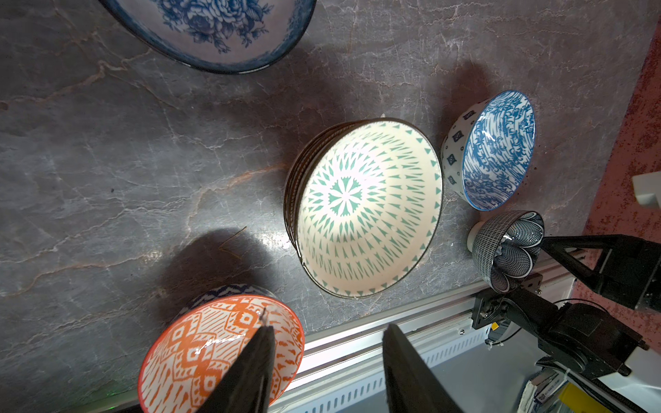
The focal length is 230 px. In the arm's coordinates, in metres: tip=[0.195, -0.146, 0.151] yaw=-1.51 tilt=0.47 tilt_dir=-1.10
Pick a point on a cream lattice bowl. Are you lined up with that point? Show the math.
Cream lattice bowl: pixel (361, 221)
Going straight down, the gripper lands at: (264, 221)
Error right in the picture ≈ 0.077 m
Error up in the picture ≈ 0.002 m
Picture right, in the arm's axes = (cos(yaw), sin(yaw)) = (cos(-1.51), sin(-1.51)) = (0.061, -0.998)
Picture up, in the arm's axes = (-sin(yaw), cos(yaw)) = (0.998, 0.061)
Move = error right * picture right + error up * picture up = 0.077 * (0.061, -0.998) + 0.002 * (0.998, 0.061) = (0.007, -0.077) m
New position = tip + move = (0.195, -0.146) + (0.007, -0.077) = (0.202, -0.223) m
Distance to move = sqrt(0.007^2 + (-0.077)^2) = 0.077 m
Lined up (within 0.02 m)? 0.077 >= 0.02, so no
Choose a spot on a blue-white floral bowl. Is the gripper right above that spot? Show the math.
Blue-white floral bowl: pixel (490, 141)
Going straight down, the gripper lands at: (264, 221)
Error right in the picture ≈ 0.279 m
Error up in the picture ≈ 0.063 m
Picture right, in the arm's axes = (cos(yaw), sin(yaw)) = (cos(-1.51), sin(-1.51)) = (0.061, -0.998)
Picture up, in the arm's axes = (-sin(yaw), cos(yaw)) = (0.998, 0.061)
Move = error right * picture right + error up * picture up = 0.279 * (0.061, -0.998) + 0.063 * (0.998, 0.061) = (0.080, -0.275) m
New position = tip + move = (0.195, -0.146) + (0.080, -0.275) = (0.275, -0.421) m
Distance to move = sqrt(0.080^2 + (-0.275)^2) = 0.286 m
Lined up (within 0.02 m)? 0.286 >= 0.02, so no
